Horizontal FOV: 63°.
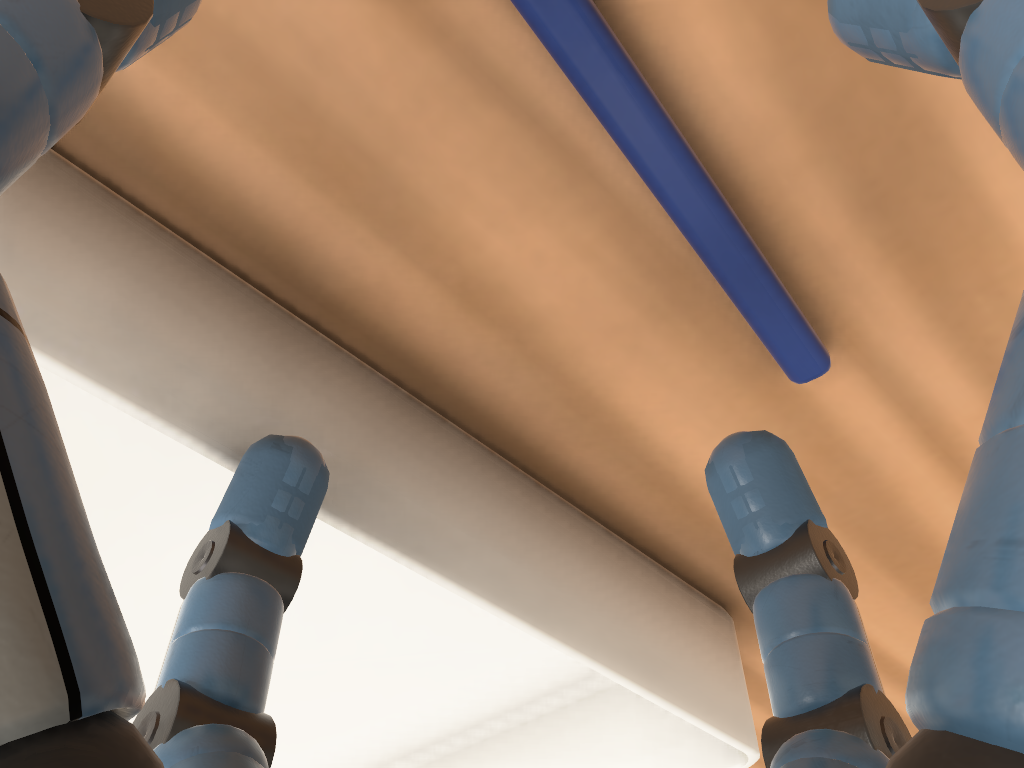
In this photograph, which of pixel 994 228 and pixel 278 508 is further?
pixel 994 228

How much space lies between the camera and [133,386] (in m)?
0.166

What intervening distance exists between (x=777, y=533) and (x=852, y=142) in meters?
0.089

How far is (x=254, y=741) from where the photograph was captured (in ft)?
0.415

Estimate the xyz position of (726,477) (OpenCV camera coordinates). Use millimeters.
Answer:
(41, 18, 161)

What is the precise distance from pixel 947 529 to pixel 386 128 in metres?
0.222

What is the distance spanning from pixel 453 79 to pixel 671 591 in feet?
0.609

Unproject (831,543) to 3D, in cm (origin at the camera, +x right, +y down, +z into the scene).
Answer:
(5.9, 2.9, 15.3)

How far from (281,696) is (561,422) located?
200 mm

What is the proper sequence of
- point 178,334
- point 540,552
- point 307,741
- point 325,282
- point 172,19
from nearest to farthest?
1. point 172,19
2. point 178,334
3. point 325,282
4. point 540,552
5. point 307,741

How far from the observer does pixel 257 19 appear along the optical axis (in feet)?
0.544

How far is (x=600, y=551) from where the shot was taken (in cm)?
26.3

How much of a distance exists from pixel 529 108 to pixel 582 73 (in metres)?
0.019

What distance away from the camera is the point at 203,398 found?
0.582ft

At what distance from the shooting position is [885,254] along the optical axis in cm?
20.2

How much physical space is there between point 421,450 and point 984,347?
153 millimetres

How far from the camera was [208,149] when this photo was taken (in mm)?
185

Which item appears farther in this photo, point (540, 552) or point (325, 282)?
point (540, 552)

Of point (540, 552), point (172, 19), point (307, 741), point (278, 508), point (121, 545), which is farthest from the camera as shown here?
point (307, 741)

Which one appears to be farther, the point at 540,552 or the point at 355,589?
the point at 355,589

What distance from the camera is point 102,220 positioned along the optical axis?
18.2 cm

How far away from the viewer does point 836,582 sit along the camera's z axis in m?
0.145

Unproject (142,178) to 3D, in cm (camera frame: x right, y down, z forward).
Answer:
(-8.5, -4.7, 19.1)
